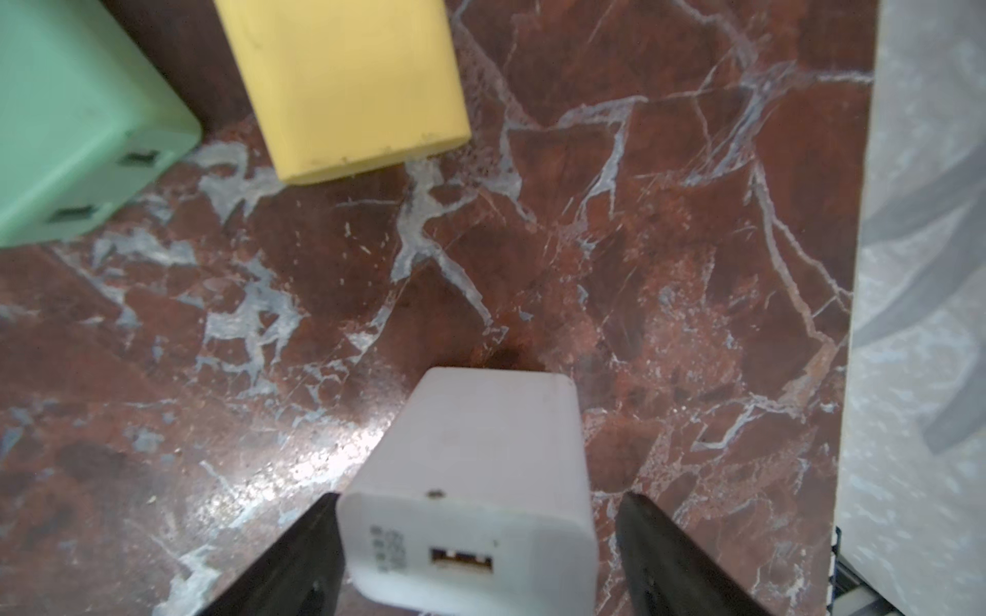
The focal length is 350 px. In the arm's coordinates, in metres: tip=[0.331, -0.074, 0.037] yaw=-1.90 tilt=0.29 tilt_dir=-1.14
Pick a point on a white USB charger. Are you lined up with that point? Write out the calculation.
White USB charger: at (469, 480)
Where the gripper would land: (465, 435)
Gap right in the picture ≈ -0.008 m
Gap up in the picture ≈ 0.026 m, after correcting for the viewing angle (in raw pixels, the point is below the landing spot)
Picture right, in the arm's axes = (cos(yaw), sin(yaw)) = (cos(-1.90), sin(-1.90)) = (-0.323, -0.946)
Picture up, in the arm's axes = (-sin(yaw), cos(yaw)) = (0.946, -0.323)
Move = gap right × picture right + gap up × picture up = -0.008 × (-0.323, -0.946) + 0.026 × (0.946, -0.323) = (0.027, -0.001) m
New position = tip + move = (0.331, -0.074) + (0.027, -0.001) = (0.358, -0.075) m
Length of the move = √(0.027² + (-0.001)²) = 0.027 m
Lined up (within 0.02 m)? 0.027 ≥ 0.02, so no
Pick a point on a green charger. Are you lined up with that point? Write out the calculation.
Green charger: at (70, 134)
Where the gripper would land: (465, 435)
Gap right in the picture ≈ -0.074 m
Gap up in the picture ≈ 0.085 m
Picture right, in the arm's axes = (cos(yaw), sin(yaw)) = (cos(-1.90), sin(-1.90)) = (-0.323, -0.946)
Picture up, in the arm's axes = (-sin(yaw), cos(yaw)) = (0.946, -0.323)
Move = gap right × picture right + gap up × picture up = -0.074 × (-0.323, -0.946) + 0.085 × (0.946, -0.323) = (0.104, 0.043) m
New position = tip + move = (0.331, -0.074) + (0.104, 0.043) = (0.435, -0.031) m
Length of the move = √(0.104² + 0.043²) = 0.113 m
Lined up (within 0.02 m)? 0.113 ≥ 0.02, so no
